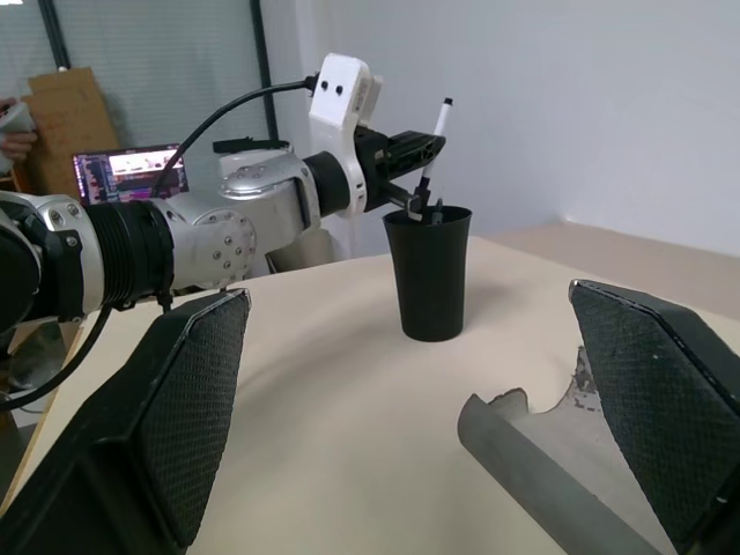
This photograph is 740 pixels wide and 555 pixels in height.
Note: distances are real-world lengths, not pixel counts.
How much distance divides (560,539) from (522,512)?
2.3cm

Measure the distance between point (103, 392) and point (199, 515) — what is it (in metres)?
0.026

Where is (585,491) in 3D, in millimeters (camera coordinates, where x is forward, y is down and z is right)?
(212, 102, 103)

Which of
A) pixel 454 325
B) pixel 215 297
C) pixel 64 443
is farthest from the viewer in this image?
pixel 454 325

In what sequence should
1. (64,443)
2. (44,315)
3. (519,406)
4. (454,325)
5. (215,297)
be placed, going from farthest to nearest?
(454,325), (519,406), (44,315), (215,297), (64,443)

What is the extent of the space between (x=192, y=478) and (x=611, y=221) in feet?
2.600

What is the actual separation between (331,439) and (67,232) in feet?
0.659

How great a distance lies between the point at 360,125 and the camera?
0.343 meters

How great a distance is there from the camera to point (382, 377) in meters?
0.377

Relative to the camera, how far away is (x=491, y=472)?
0.870 feet

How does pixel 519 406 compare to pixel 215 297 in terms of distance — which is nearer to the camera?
pixel 215 297

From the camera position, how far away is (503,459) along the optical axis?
0.833 feet

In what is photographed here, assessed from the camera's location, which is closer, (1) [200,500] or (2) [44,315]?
(1) [200,500]

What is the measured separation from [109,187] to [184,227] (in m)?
1.434

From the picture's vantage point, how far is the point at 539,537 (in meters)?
0.225

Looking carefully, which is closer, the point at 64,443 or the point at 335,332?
the point at 64,443

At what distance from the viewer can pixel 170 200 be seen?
288 millimetres

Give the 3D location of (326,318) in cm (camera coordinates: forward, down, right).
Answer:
(49.2, 4.7, -4.2)

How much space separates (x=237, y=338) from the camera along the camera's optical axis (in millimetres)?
94

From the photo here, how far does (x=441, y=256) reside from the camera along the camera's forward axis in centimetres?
39.3

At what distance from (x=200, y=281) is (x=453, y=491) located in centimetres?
19.8

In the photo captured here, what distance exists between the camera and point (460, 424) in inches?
11.23

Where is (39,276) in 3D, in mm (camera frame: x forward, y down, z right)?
(218, 1, -157)
